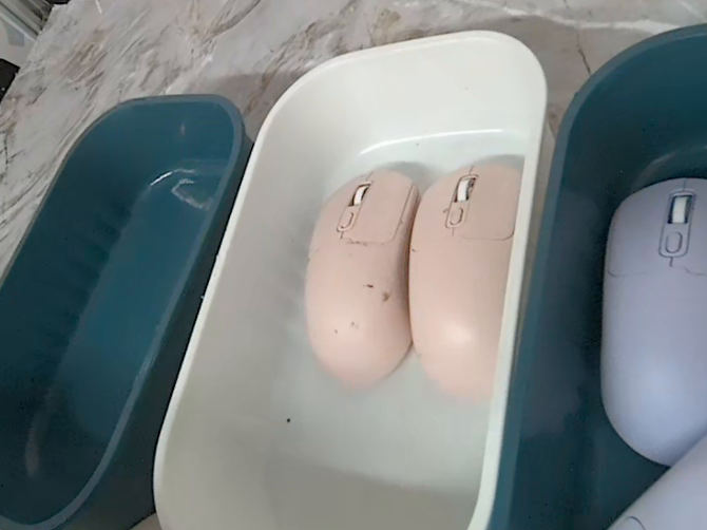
[INFO] the pink mice at (361, 341)_width: 51 mm.
[INFO] the pink mice at (361, 341) span: 102 mm.
[INFO] camera depth of the pink mice at (361, 341): 343 mm.
[INFO] farther one between the white bin at (325, 490) and the blue bin at (51, 411): The blue bin.
